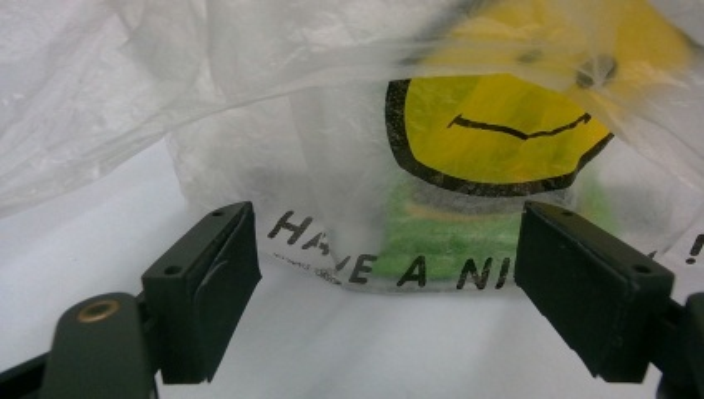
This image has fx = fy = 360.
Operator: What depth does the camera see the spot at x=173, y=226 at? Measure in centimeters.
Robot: 17.5
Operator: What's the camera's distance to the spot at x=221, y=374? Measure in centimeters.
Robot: 14.6
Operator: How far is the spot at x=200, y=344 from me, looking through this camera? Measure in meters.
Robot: 0.070
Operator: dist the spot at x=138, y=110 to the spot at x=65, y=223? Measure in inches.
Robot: 2.8
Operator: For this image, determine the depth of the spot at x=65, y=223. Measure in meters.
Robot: 0.173
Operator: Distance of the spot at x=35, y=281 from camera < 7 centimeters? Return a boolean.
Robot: False
